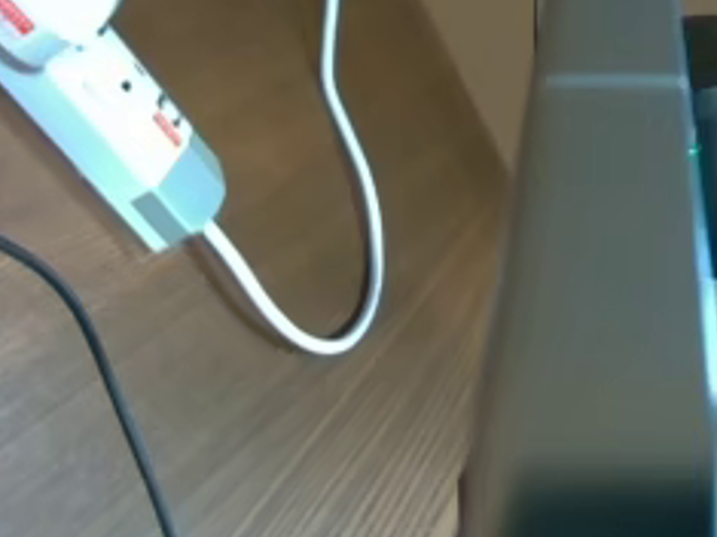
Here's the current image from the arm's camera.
distance camera the point at (59, 364)
Tell me briefly.
Somewhere near 440 millimeters.
How far from the camera would you say the point at (47, 209) is? Tell me briefly.
465 millimeters.
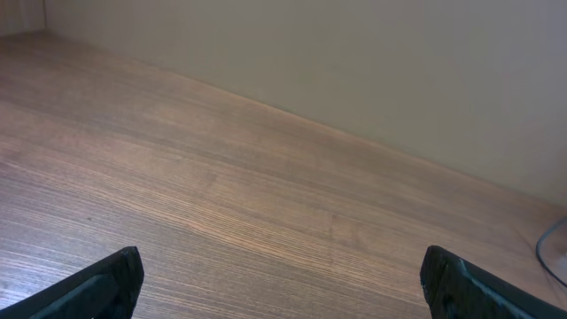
distance camera the point at (26, 203)
Tell me briefly.
Somewhere near 269 millimeters.
How far from the camera would you say the point at (485, 22) is? Tell me briefly.
503 millimeters.
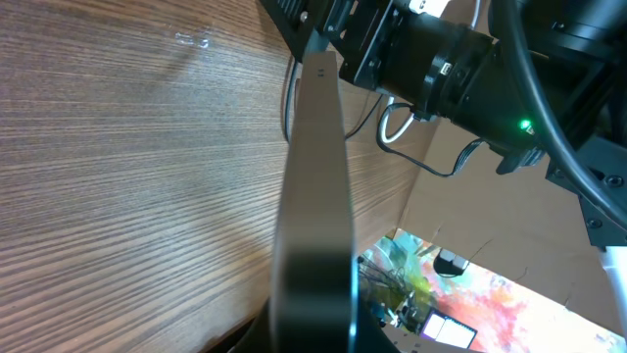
distance camera the point at (148, 208)
Tell me briefly.
Somewhere near 235 millimeters.
How far from the camera would you say the point at (280, 40) is? Tell me briefly.
274 millimeters.
